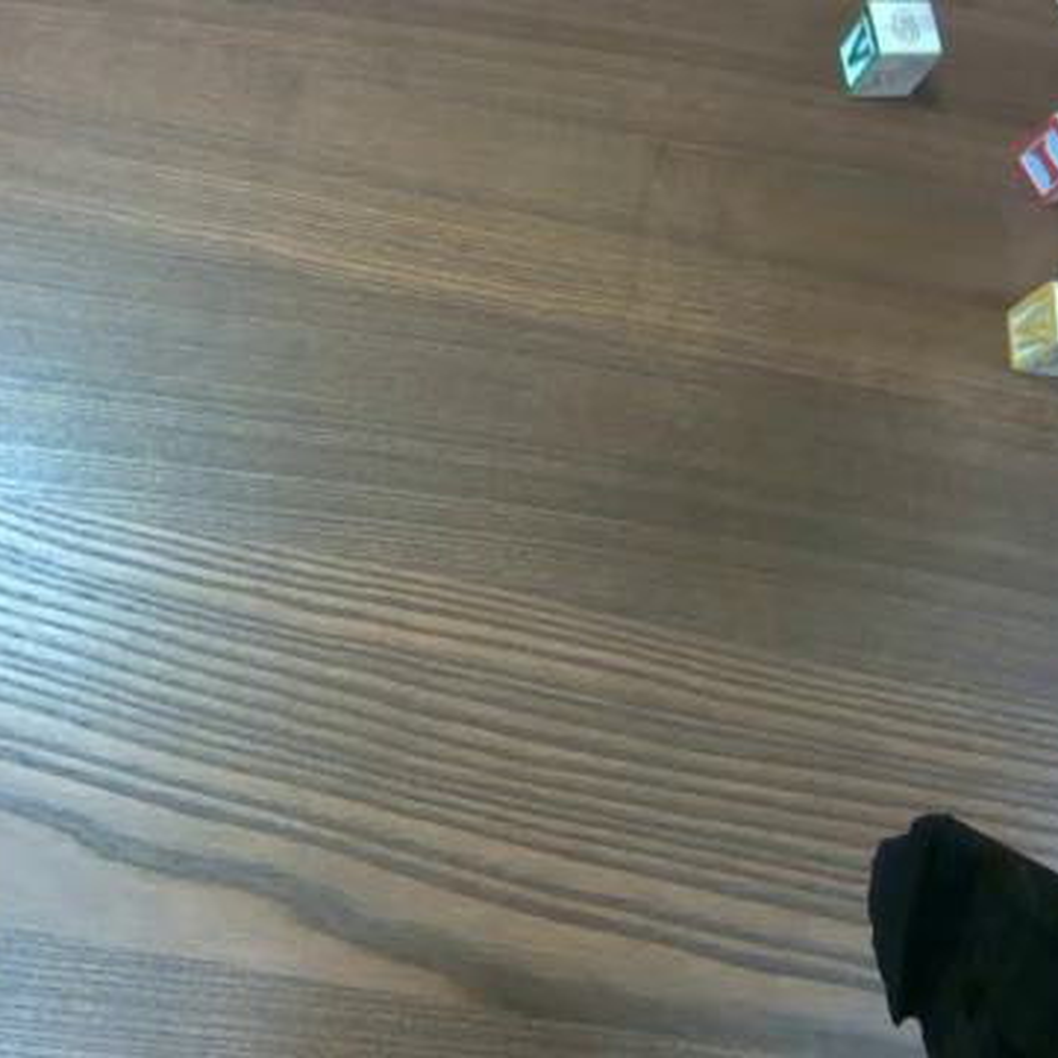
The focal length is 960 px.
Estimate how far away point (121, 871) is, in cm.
33.7
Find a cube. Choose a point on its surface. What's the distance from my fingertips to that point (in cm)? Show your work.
Where the fingertips would meet: pixel (431, 868), depth: about 9.5 cm
Cube: pixel (891, 45), depth: about 42.7 cm
Ahead = object depth - fingertip depth = 42.7 - 9.5 = 33.2 cm
Right of the fingertips: about 20.5 cm
Down from the fingertips: about -25.3 cm
Straight-line distance = sqrt(ahead^2 + right^2 + down^2) = sqrt(33.2^2 + 20.5^2 + (-25.3)^2) = 46.5 cm
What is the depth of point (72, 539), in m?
0.367
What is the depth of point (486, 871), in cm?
34.8
